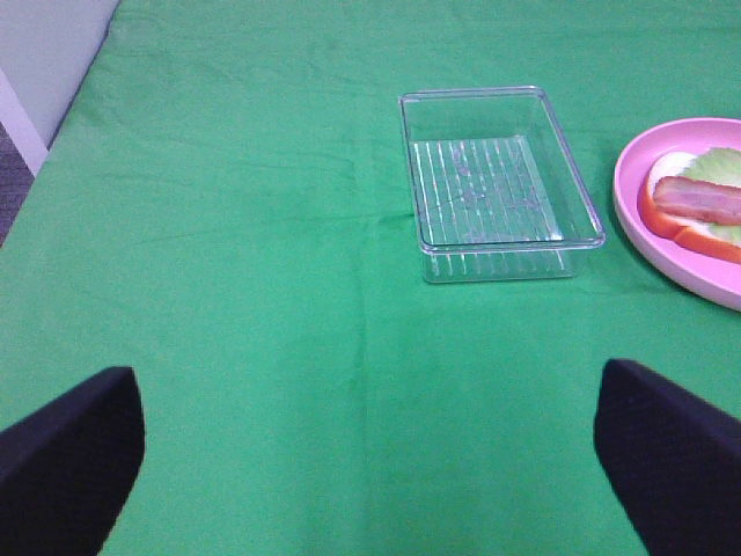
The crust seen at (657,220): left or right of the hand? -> right
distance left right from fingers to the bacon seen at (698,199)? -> right 25.6 cm
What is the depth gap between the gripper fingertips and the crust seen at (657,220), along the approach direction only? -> approximately 33.7 cm
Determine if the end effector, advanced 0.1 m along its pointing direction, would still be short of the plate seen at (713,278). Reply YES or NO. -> YES
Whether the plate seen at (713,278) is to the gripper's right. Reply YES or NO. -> YES
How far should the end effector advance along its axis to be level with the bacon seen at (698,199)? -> approximately 32.0 cm
